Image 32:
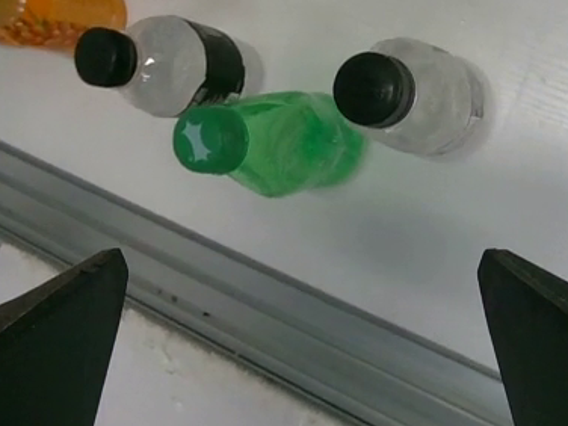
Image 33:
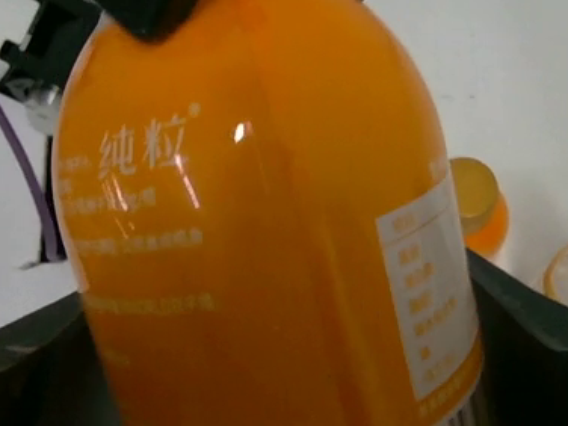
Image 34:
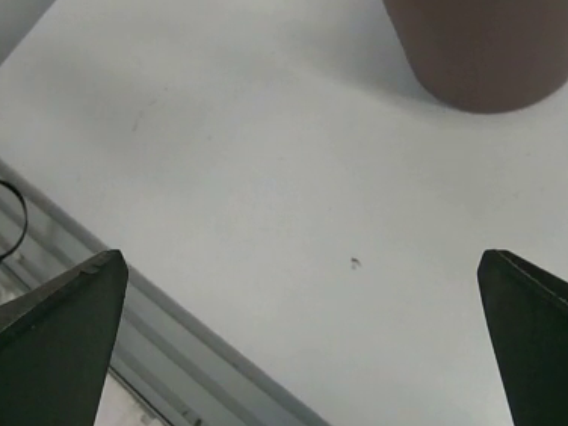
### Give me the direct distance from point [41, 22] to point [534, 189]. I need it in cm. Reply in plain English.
distance from point [41, 22] to point [534, 189] is roughly 65.0cm

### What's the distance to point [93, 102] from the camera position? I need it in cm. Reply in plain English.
In camera coordinates, point [93, 102] has a depth of 68.2cm.

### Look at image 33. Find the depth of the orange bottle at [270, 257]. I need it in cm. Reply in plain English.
The photo places the orange bottle at [270, 257] at a depth of 6.9cm.

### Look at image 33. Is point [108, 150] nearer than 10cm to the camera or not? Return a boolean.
true

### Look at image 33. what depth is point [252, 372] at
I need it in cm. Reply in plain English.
Point [252, 372] sits 7.2cm from the camera.

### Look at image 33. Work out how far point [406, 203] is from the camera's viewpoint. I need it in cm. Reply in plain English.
Point [406, 203] is at a depth of 7.4cm.

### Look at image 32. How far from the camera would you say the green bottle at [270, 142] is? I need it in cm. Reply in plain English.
Seen from the camera, the green bottle at [270, 142] lies at a depth of 28.3cm.

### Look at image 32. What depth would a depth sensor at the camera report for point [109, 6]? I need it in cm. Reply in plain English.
The depth of point [109, 6] is 44.7cm.

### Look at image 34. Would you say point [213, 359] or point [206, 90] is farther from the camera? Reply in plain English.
Between point [213, 359] and point [206, 90], the greater distance from the camera belongs to point [206, 90].

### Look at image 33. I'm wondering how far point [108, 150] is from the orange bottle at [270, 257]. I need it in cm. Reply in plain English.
The Euclidean distance from the orange bottle at [270, 257] to point [108, 150] measures 2.5cm.

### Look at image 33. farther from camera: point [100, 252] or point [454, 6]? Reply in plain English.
Between point [100, 252] and point [454, 6], the object deeper in the scene is point [454, 6].

